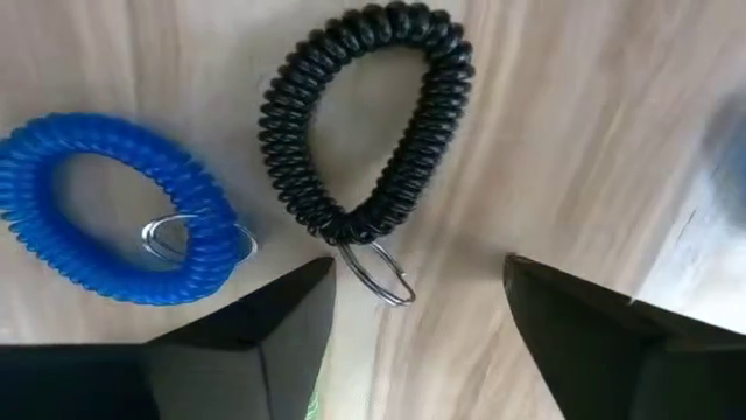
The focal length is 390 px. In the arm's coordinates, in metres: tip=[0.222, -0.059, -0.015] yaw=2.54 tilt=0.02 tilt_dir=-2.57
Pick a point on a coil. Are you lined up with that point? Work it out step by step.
Coil: at (58, 135)
Going straight down, the gripper lands at: (416, 273)
Gap right in the picture ≈ -0.087 m
Gap up in the picture ≈ 0.041 m
Picture right, in the arm's axes = (cos(yaw), sin(yaw)) = (cos(2.54), sin(2.54)) = (-0.824, 0.566)
Picture up, in the arm's axes = (-sin(yaw), cos(yaw)) = (-0.566, -0.824)
Move = gap right · picture right + gap up · picture up = -0.087 · (-0.824, 0.566) + 0.041 · (-0.566, -0.824) = (0.048, -0.083) m
Target = tip + move = (0.222, -0.059) + (0.048, -0.083) = (0.270, -0.142) m
Distance to move = √(0.048² + (-0.083)²) = 0.096 m
Lined up (within 0.02 m)? 0.096 ≥ 0.02, so no
